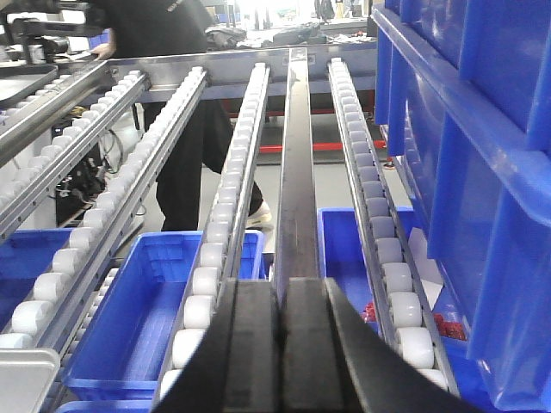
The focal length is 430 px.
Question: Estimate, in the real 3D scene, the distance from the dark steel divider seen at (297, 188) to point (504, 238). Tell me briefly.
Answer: ~27.5 centimeters

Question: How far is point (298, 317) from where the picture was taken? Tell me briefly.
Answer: I'd estimate 9.5 centimeters.

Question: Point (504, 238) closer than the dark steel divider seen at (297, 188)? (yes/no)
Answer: Yes.

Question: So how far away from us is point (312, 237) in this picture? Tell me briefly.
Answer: Its depth is about 38.9 centimeters.

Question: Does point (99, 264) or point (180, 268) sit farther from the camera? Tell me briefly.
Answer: Looks like point (180, 268).

